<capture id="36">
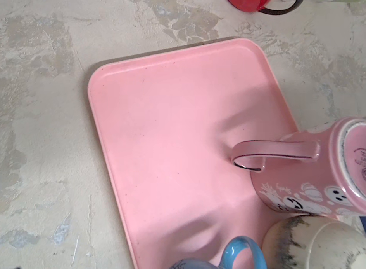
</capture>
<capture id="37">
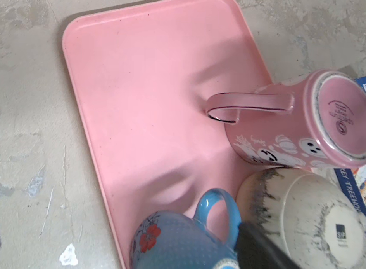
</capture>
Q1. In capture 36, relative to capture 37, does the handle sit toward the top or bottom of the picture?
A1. bottom

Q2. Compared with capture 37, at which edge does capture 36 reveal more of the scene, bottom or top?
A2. top

